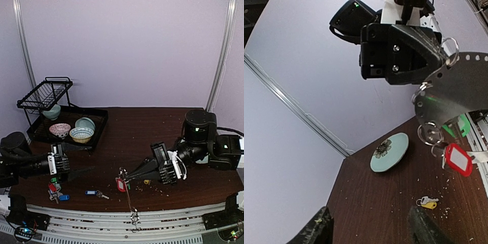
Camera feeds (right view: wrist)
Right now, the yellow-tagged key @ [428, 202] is 37.2 cm from the gripper tips.
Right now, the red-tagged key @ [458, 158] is 10.1 cm from the gripper tips.
